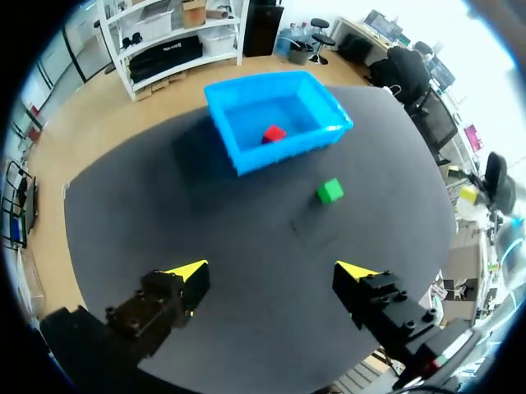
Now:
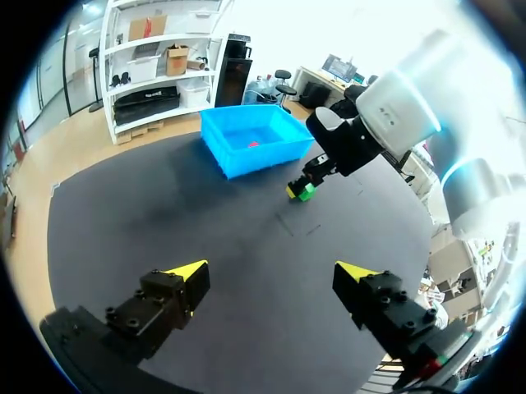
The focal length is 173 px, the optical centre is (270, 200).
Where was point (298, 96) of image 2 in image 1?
[337, 46]
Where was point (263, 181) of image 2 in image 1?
[281, 173]
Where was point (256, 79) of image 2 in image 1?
[290, 26]
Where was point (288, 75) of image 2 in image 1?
[326, 25]
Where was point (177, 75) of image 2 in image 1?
[196, 26]
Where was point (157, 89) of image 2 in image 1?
[176, 41]
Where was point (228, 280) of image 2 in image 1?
[235, 282]
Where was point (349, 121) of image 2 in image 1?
moved
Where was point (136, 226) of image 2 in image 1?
[149, 227]
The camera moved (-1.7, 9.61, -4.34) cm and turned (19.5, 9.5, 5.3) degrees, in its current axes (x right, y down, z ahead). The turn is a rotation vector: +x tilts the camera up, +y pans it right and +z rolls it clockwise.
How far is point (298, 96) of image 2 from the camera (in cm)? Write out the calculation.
Same point in image 1: (337, 46)
Lens distortion: too large to triangulate
Depth: about 257.3 cm
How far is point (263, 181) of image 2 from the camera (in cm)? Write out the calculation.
Same point in image 1: (281, 173)
Lens distortion: small
Corrected for the turn = (281, 173) rotated by (-19.5, -9.5, -5.3) degrees = (252, 233)
Disparity in y = 233 - 181 = 52 px
Pixels from centre = 233 - 200 = 33 px
Depth = (focal length * move down - pixels from centre * move ahead) / disparity = (173 * 9.61 - 33 * (-4.34)) / 52 = (1662.53 - (-143.22)) / 52 = 1805.75 / 52 = 34.7 cm
